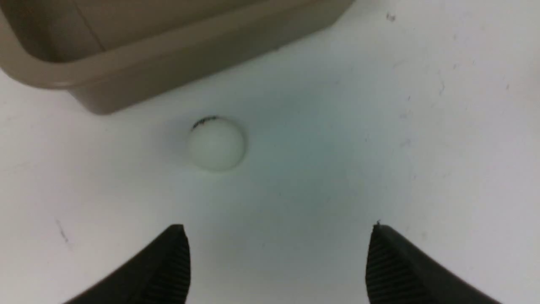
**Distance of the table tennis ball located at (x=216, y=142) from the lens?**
The table tennis ball located at (x=216, y=142) sits about 28.8cm away.

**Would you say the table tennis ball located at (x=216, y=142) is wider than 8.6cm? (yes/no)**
no

